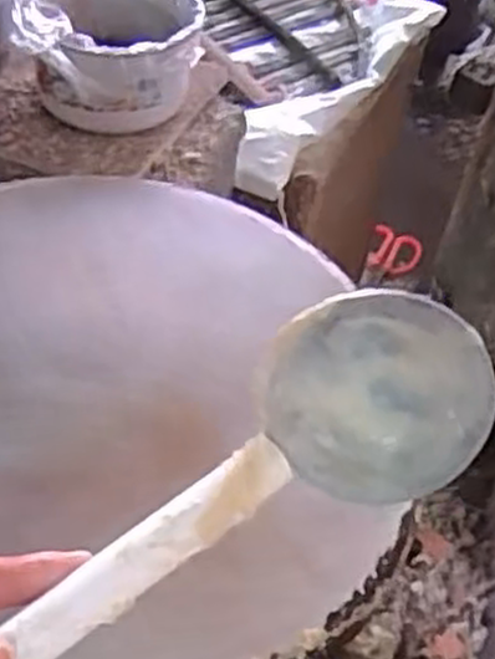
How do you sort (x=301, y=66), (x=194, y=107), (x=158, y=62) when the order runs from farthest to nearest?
1. (x=301, y=66)
2. (x=194, y=107)
3. (x=158, y=62)

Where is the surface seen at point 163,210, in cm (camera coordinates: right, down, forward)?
(-6.0, -8.5, 66.9)

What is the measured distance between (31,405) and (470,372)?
26.1 centimetres

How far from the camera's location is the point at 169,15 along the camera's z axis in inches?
33.25

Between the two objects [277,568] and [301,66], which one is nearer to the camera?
[277,568]

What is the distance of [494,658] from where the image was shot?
1.662 feet

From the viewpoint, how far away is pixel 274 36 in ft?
3.850

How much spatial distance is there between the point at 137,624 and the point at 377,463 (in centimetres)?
15.4

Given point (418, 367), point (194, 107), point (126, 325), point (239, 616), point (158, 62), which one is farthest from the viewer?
point (194, 107)

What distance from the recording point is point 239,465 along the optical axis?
0.363 m

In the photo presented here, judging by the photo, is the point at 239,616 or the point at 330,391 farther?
the point at 239,616

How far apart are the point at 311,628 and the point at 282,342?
0.190 metres

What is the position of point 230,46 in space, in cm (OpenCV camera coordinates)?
(-2.2, -35.5, 118.3)

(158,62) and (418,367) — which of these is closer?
(418,367)

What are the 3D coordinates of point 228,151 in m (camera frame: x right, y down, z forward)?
(-0.018, -0.162, 0.857)

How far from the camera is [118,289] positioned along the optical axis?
60.4cm

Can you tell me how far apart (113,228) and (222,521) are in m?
0.332

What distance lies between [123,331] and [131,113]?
0.289 meters

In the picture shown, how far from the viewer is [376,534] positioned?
0.529 metres

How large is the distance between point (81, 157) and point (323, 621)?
45.3 cm

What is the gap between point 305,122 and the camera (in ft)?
3.300

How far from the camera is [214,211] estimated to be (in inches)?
26.92

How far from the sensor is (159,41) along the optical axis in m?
0.753
